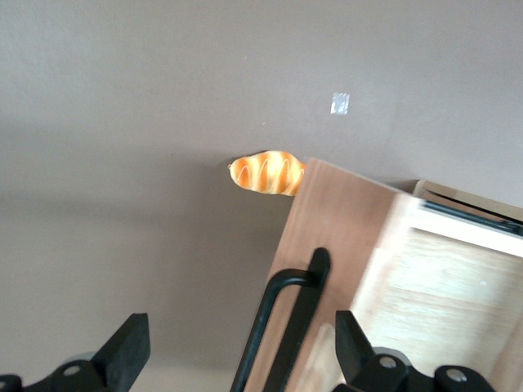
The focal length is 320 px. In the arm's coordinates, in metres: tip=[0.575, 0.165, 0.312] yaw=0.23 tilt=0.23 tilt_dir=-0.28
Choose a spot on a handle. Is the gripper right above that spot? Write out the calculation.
Handle: at (296, 333)
Spot straight below the gripper: (209, 179)
Error right in the picture ≈ 0.044 m
Error up in the picture ≈ -0.058 m
Picture right, in the arm's axes = (cos(yaw), sin(yaw)) = (cos(0.23), sin(0.23)) = (0.974, 0.228)
Picture up, in the arm's axes = (-sin(yaw), cos(yaw)) = (-0.228, 0.974)
Move = error right * picture right + error up * picture up = 0.044 * (0.974, 0.228) + (-0.058) * (-0.228, 0.974) = (0.056, -0.046) m
Target = tip + move = (0.575, 0.165) + (0.056, -0.046) = (0.631, 0.119) m
Distance to move = sqrt(0.056^2 + (-0.046)^2) = 0.072 m
Lined up (within 0.02 m)? 0.072 >= 0.02, so no
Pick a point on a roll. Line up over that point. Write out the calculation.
Roll: at (265, 173)
Spot straight below the gripper: (209, 179)
Error right in the picture ≈ 0.075 m
Error up in the picture ≈ 0.011 m
Picture right, in the arm's axes = (cos(yaw), sin(yaw)) = (cos(0.23), sin(0.23)) = (0.974, 0.228)
Picture up, in the arm's axes = (-sin(yaw), cos(yaw)) = (-0.228, 0.974)
Move = error right * picture right + error up * picture up = 0.075 * (0.974, 0.228) + 0.011 * (-0.228, 0.974) = (0.071, 0.028) m
Target = tip + move = (0.575, 0.165) + (0.071, 0.028) = (0.646, 0.193) m
Distance to move = sqrt(0.071^2 + 0.028^2) = 0.076 m
Already lined up (within 0.02 m)? 0.076 >= 0.02, so no
